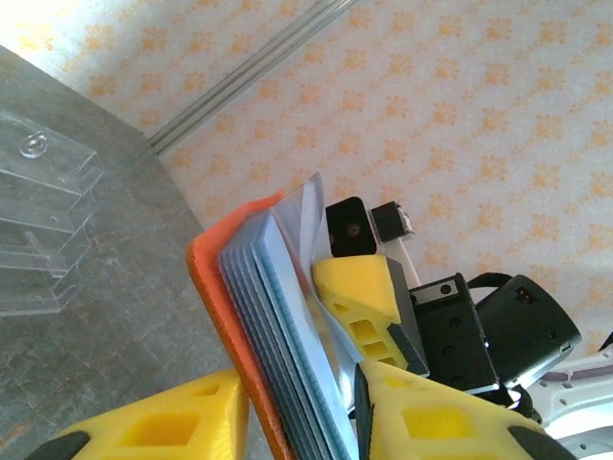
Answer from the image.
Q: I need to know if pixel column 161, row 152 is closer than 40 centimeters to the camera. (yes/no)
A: no
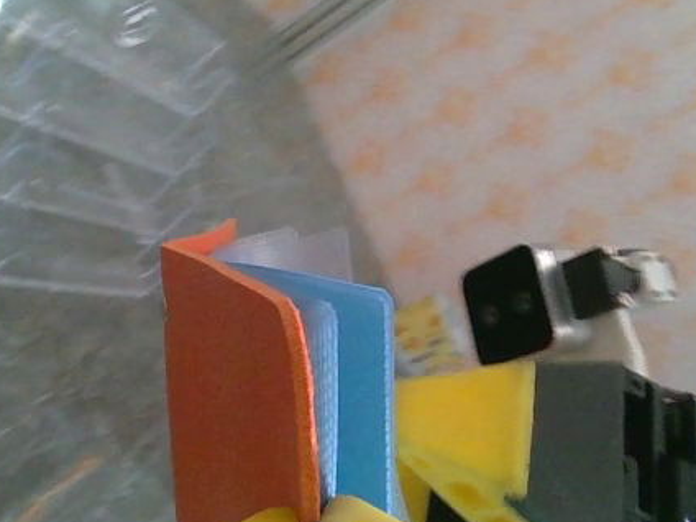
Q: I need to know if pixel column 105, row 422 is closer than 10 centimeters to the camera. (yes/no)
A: no
